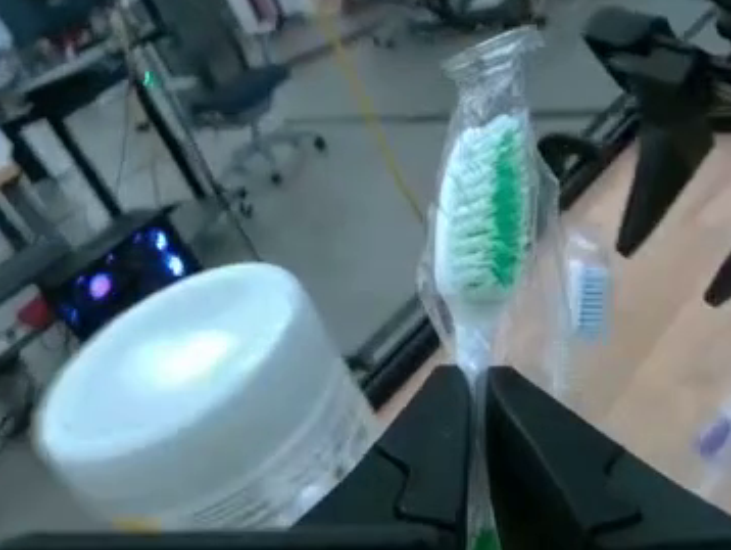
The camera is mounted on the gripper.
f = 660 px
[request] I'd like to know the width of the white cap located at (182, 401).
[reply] 0.096 metres
